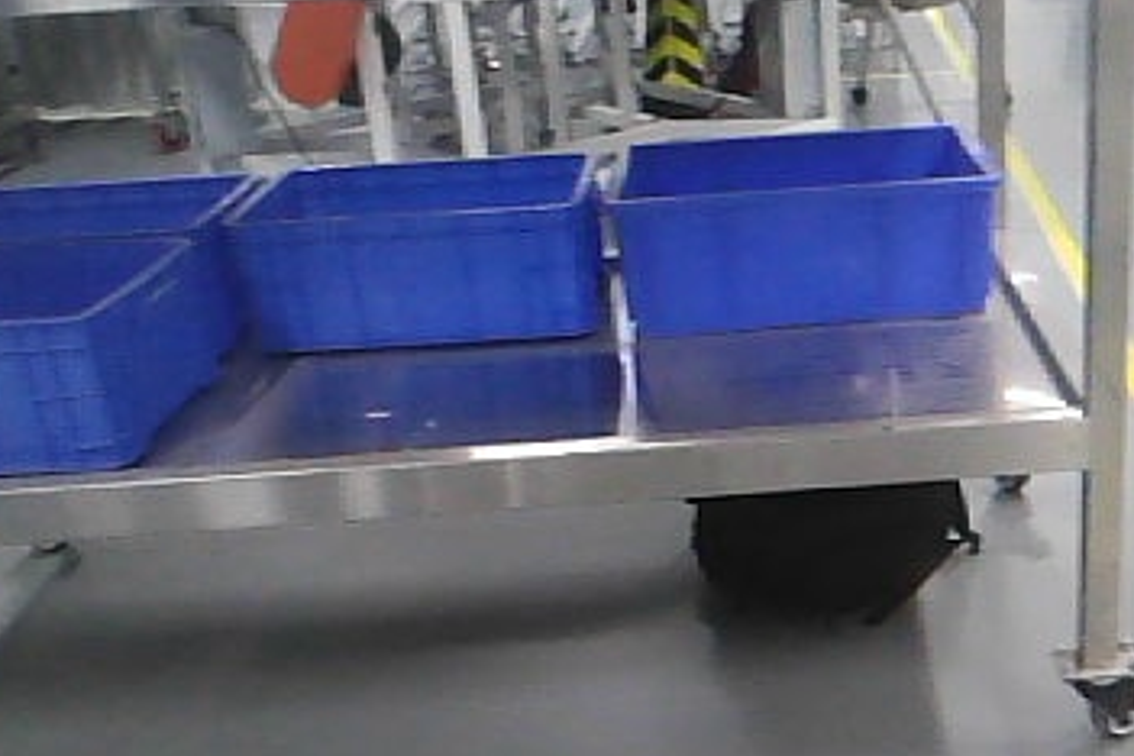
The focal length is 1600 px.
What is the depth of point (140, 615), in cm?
211.4
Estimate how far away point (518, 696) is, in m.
1.889
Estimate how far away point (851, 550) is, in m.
1.970
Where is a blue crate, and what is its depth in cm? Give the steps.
Position in the image: (812, 224)
Opposite edges: (621, 242), (994, 216)
Size in pixels = √((994 - 621)² + (242 - 216)²) = 374 px
Real size ≈ 43.4 cm
Depth = focal length × real size / size in pixels = 1600 × 43.4 / 374 = 185.7 cm
